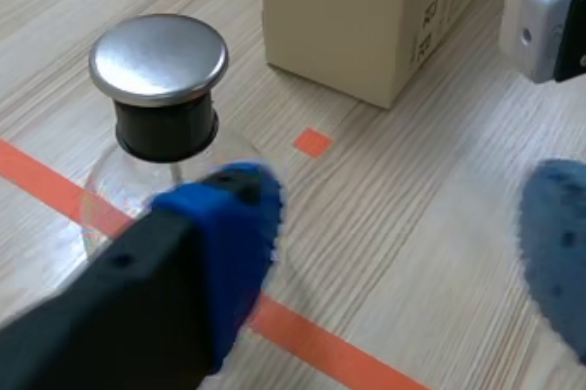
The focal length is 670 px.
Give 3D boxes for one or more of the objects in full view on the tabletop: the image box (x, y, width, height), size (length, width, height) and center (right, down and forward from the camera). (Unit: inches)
glass jar: [83, 15, 181, 244]; [3.0, 1.6, 6.0]; [-2.1, -0.1, 12.0] in

